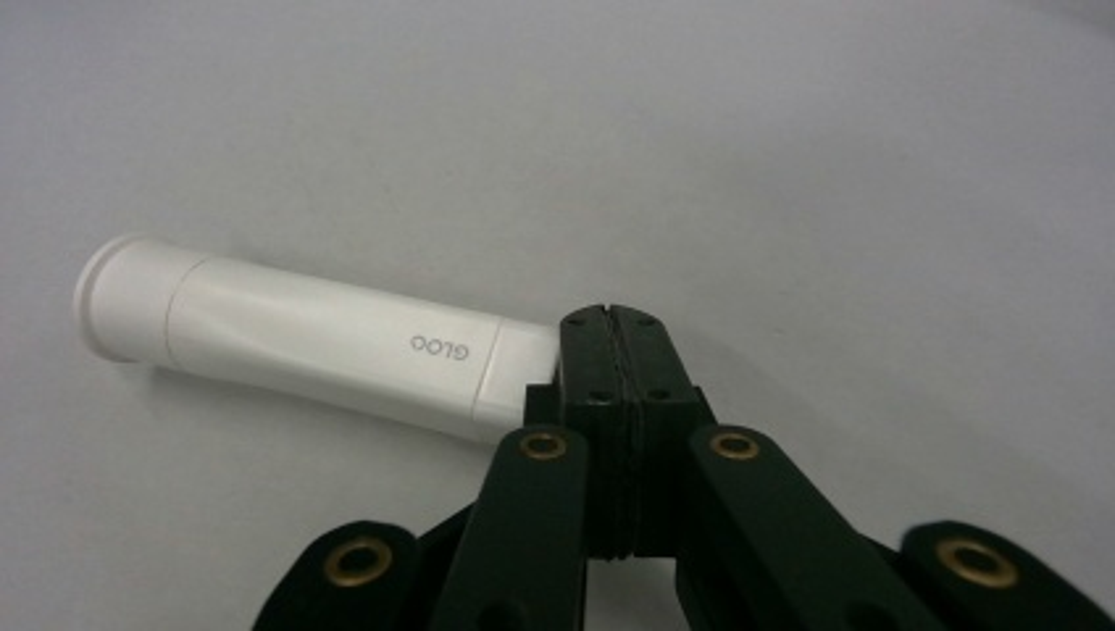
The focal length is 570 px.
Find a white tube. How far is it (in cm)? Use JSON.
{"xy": [419, 361], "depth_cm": 10.1}
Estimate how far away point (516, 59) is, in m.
0.163
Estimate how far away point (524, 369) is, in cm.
8.5
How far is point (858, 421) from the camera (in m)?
0.109
